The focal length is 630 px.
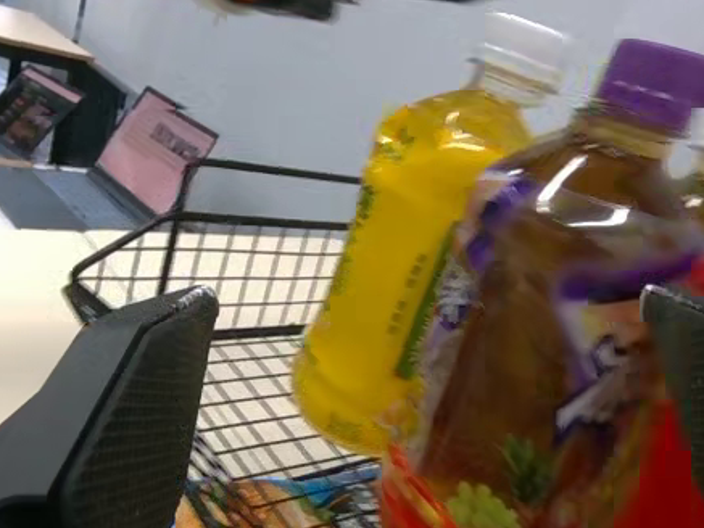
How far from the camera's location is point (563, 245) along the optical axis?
0.468ft

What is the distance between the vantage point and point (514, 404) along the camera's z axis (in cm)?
15.5

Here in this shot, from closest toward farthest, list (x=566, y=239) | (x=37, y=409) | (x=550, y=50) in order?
(x=37, y=409) → (x=566, y=239) → (x=550, y=50)

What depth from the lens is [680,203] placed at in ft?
0.498

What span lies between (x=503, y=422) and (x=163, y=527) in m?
0.100

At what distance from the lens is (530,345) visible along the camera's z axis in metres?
0.151

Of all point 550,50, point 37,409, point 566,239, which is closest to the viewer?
point 37,409

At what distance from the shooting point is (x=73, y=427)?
63 mm

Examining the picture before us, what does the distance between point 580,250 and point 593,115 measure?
1.57 inches

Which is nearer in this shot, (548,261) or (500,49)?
(548,261)

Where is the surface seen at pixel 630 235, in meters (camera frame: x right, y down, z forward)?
(0.064, -0.006, 0.141)

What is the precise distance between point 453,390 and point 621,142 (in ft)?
0.253

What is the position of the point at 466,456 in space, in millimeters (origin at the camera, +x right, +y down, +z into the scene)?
(30, 51, 167)

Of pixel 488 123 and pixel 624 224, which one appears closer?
pixel 624 224

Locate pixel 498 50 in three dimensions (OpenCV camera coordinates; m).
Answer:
(0.048, -0.070, 0.204)

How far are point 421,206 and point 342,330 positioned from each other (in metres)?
0.061

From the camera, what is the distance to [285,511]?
0.951 ft

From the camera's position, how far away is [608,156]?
0.154 meters

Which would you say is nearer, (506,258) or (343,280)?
(506,258)

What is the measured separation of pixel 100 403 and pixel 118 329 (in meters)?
0.014

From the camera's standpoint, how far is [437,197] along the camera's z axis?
0.216m

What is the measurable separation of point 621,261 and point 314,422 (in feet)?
0.551

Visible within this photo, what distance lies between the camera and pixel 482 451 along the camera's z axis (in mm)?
163
